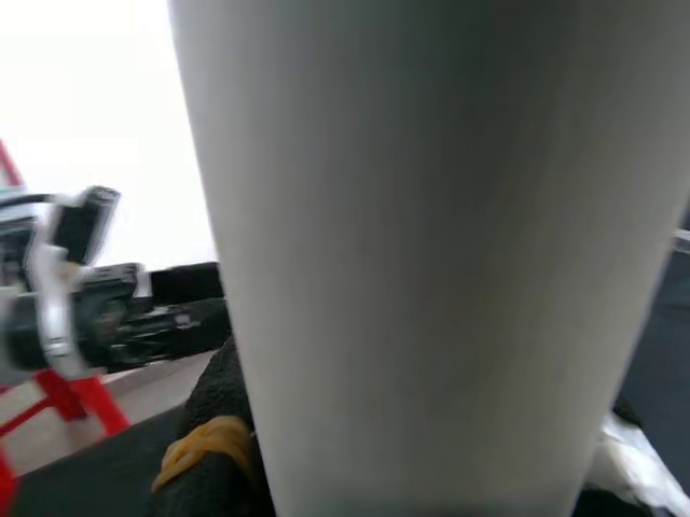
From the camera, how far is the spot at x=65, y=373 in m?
Its depth is about 0.242 m.
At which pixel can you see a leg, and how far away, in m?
x=431, y=249, 0.045 m
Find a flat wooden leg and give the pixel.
I can't see the flat wooden leg here.
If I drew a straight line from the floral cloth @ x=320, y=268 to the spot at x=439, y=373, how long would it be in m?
I can't answer that: there isn't a floral cloth in the photo.
